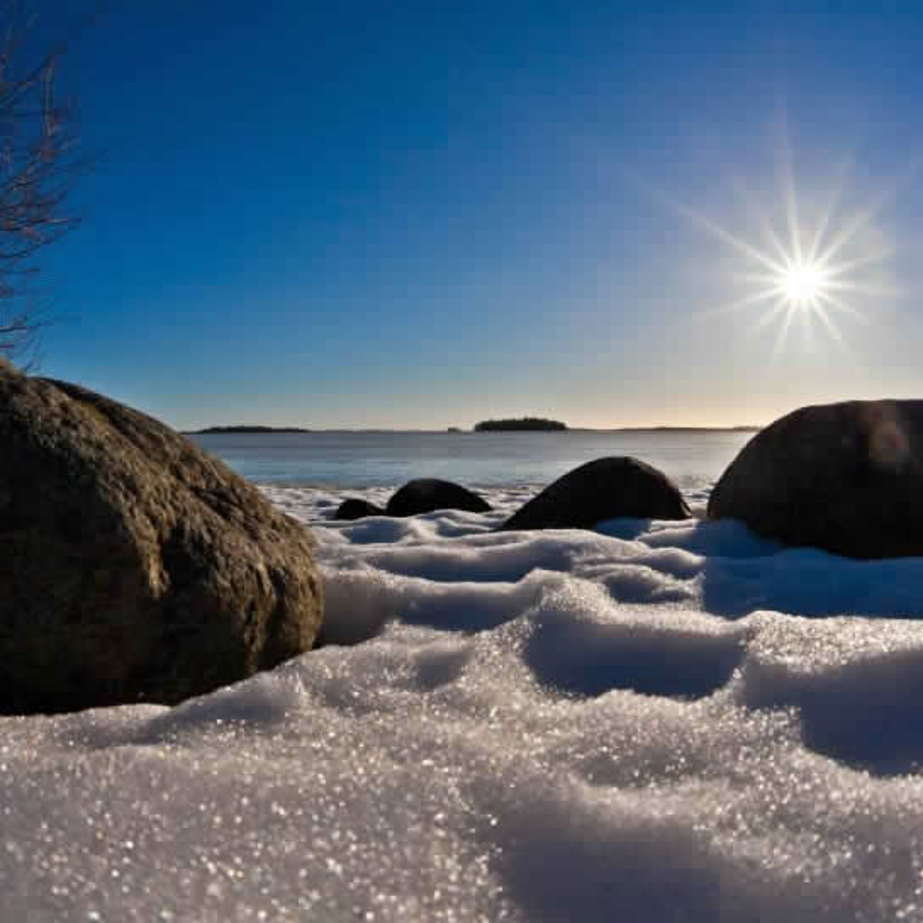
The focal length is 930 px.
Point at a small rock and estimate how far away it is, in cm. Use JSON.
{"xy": [601, 497], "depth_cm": 339.8}
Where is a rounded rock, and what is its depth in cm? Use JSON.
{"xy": [16, 540], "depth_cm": 157.5}
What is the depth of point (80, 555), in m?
1.601
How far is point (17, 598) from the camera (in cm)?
156.0
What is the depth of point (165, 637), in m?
1.636
